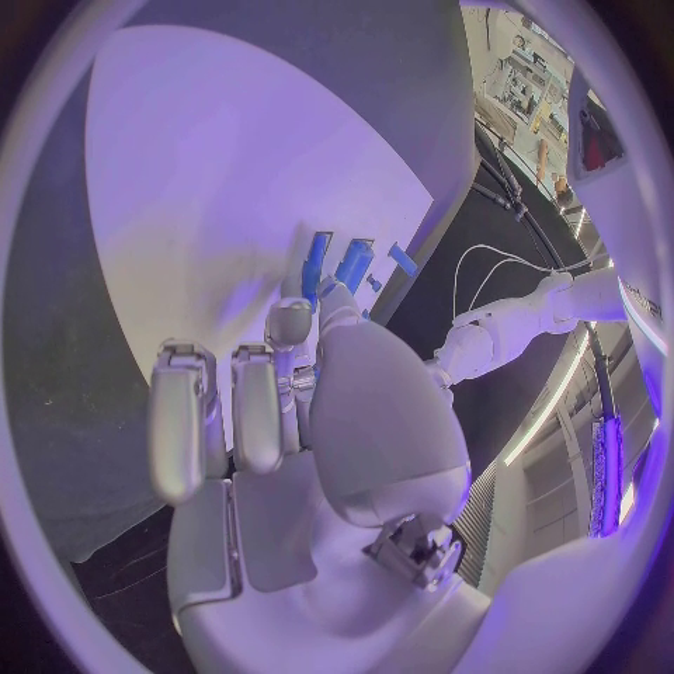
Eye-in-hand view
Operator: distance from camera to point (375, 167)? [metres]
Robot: 0.131 m.
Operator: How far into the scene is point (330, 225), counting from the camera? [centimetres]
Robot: 14.1 cm.
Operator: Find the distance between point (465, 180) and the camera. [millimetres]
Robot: 374 mm.
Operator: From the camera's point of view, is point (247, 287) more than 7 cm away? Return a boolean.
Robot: True
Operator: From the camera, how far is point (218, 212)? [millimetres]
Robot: 73 mm.
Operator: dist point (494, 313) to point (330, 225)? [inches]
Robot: 15.4 in.
